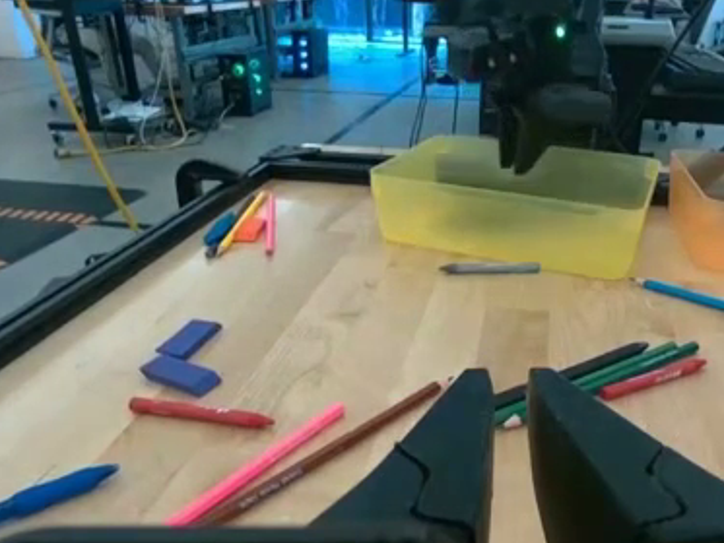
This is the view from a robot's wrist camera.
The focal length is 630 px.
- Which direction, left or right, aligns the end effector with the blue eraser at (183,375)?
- left
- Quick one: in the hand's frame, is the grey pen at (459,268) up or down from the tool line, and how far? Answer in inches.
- 4.4 inches down
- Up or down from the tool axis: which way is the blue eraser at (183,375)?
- down
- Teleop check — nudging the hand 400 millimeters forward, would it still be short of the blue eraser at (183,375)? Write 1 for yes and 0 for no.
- 0
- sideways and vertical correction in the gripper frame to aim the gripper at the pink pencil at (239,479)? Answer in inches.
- 4.6 inches to the left, 5.5 inches down
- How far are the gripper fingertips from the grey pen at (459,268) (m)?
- roughly 0.440 meters
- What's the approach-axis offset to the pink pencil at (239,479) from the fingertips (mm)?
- roughly 166 millimeters
